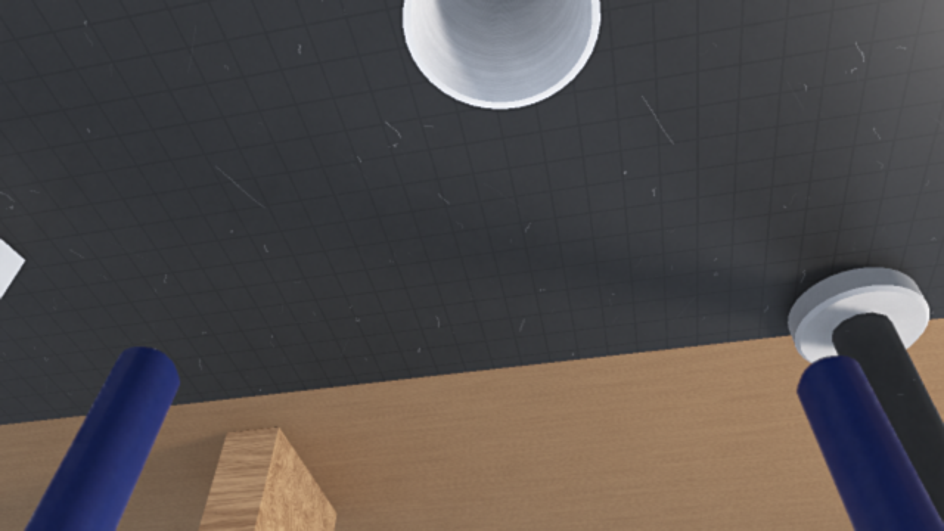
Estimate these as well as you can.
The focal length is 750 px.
Measured from the camera, point (193, 102) is 437 millimeters away.
The arm's lateral step to align the jaws with point (193, 102) is 170 millimeters to the left.
The horizontal offset in the image from the tool tip to point (171, 139) is 190 millimeters to the left.
From the fingertips, the distance to point (488, 27) comes to 277 millimeters.
